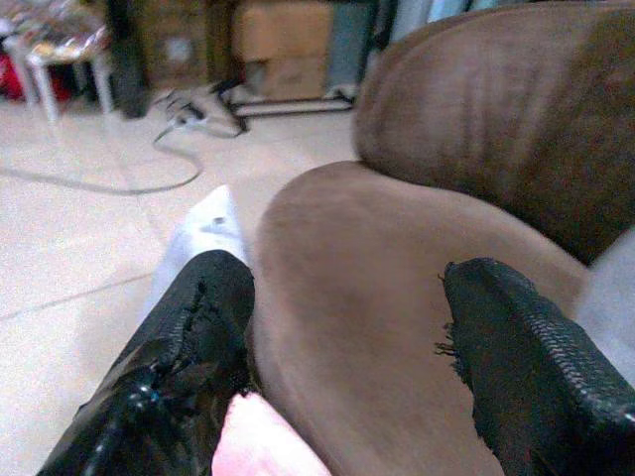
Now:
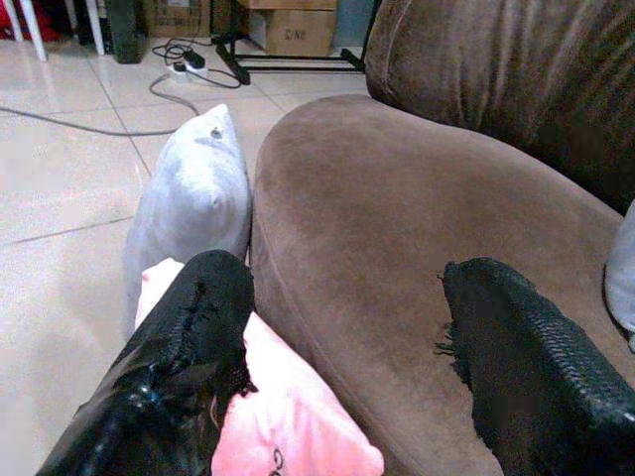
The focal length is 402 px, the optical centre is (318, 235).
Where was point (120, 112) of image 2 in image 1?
[127, 169]
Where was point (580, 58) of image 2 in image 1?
[545, 130]
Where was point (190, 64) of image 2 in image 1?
[189, 118]
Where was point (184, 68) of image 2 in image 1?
[184, 122]
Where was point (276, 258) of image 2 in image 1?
[277, 343]
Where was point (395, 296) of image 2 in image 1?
[381, 382]
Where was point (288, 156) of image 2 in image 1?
[284, 240]
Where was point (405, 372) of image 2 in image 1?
[390, 457]
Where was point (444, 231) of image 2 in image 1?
[423, 314]
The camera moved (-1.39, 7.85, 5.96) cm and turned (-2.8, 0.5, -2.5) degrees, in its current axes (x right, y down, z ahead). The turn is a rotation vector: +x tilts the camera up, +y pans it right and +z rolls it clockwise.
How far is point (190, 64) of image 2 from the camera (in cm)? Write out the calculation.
In image 1: (189, 118)
Lens distortion: small
With the camera's turn undone = (189, 118) rotated by (2.8, -0.5, 2.5) degrees = (189, 90)
Parallax in y = 90 - 64 = 26 px
Pixels from centre = 90 - 235 = -145 px
Depth = (focal length × move down - pixels from centre × move ahead) / parallax = (402 × 7.85 - (-145) × 5.96) / 26 = (3155.7 - (-864.2)) / 26 = 4019.9 / 26 = 154.6 cm
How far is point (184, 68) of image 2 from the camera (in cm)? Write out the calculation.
In image 1: (184, 122)
Lens distortion: small
With the camera's turn undone = (184, 122) rotated by (2.8, -0.5, 2.5) degrees = (184, 94)
Parallax in y = 94 - 68 = 26 px
Pixels from centre = 94 - 235 = -141 px
Depth = (focal length × move down - pixels from centre × move ahead) / parallax = (402 × 7.85 - (-141) × 5.96) / 26 = (3155.7 - (-840.36)) / 26 = 3996.06 / 26 = 153.7 cm
